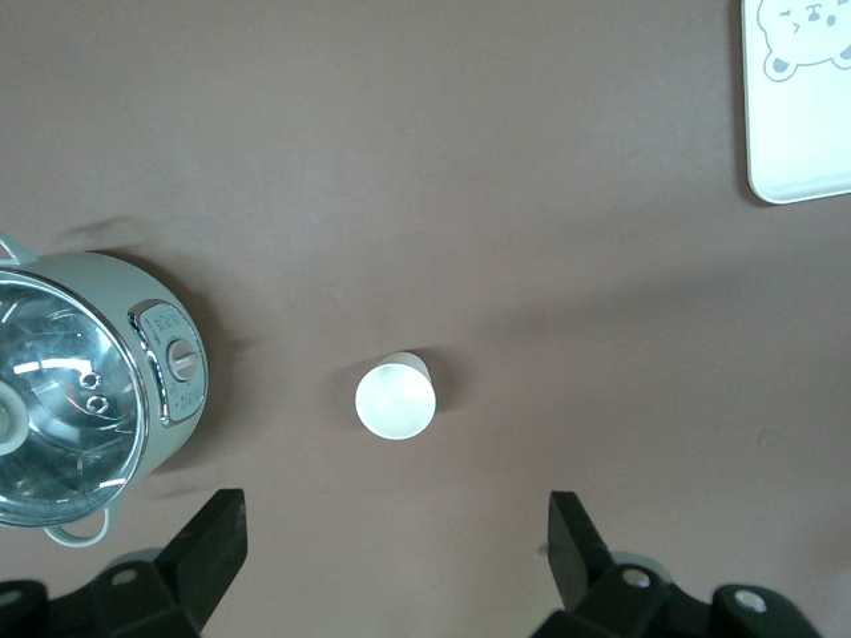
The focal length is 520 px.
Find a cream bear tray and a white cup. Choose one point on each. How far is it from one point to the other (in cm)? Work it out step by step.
Cream bear tray: at (795, 39), depth ≈ 49.0 cm
White cup: at (394, 398), depth ≈ 49.5 cm
Gap in the image plane ≈ 51.6 cm
Depth gap = 49.5 − 49.0 = 0.5 cm
Total distance = √(gap in the image plane² + depth gap²) = √(51.6² + 0.5²) = 51.6 cm
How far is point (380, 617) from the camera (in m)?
0.642
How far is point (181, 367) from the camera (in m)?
0.486
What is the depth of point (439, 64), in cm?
50.8
